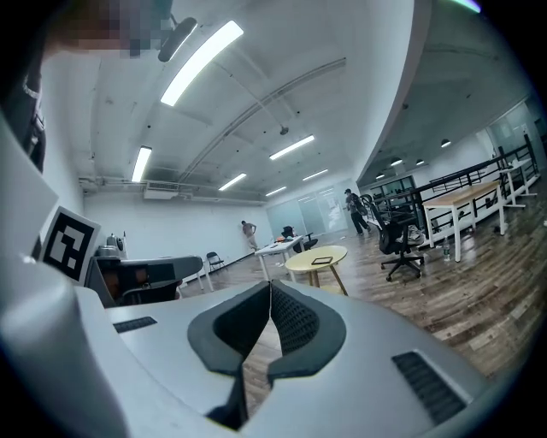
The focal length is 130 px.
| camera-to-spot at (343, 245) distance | 3.5 m |
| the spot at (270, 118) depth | 2.8 m |
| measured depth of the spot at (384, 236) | 1.4 m |
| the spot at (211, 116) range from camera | 2.1 m |
